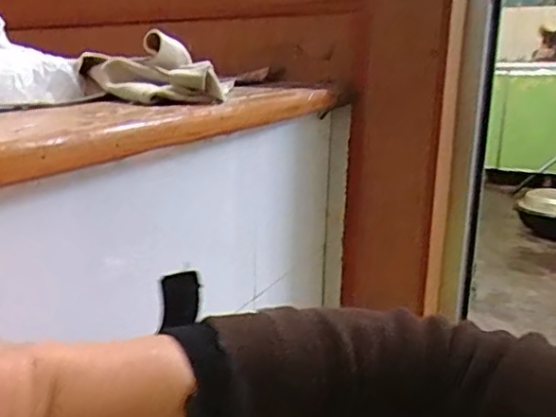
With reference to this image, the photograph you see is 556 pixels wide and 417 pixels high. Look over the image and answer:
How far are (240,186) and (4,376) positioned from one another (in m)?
0.501

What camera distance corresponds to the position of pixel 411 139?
2.391 ft

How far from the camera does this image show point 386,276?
777mm

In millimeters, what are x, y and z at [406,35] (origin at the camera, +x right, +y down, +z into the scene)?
(132, -180, 658)

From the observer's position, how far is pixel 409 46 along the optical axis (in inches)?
26.42

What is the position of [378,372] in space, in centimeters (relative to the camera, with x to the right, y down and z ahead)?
(4.3, 7.2, 27.4)

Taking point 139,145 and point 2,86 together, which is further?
point 2,86

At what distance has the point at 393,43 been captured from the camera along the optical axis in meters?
0.671

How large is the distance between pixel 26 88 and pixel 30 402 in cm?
27.0

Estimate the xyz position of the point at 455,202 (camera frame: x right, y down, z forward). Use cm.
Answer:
(25.8, -0.8, 93.8)

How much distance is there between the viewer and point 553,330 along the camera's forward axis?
7.122ft

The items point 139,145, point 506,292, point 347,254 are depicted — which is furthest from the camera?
point 506,292

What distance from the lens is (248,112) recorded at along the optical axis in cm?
46.7

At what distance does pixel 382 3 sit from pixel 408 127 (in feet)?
0.535

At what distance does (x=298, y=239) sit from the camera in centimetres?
74.0

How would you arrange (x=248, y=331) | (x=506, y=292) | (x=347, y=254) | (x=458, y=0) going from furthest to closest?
1. (x=506, y=292)
2. (x=458, y=0)
3. (x=347, y=254)
4. (x=248, y=331)

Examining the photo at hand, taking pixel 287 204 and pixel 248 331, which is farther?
pixel 287 204

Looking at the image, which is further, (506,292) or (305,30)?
(506,292)

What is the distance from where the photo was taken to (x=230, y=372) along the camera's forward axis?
0.829ft

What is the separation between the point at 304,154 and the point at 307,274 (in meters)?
0.151

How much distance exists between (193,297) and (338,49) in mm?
477

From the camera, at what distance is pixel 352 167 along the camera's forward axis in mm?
731

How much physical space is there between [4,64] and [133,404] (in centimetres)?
28.6
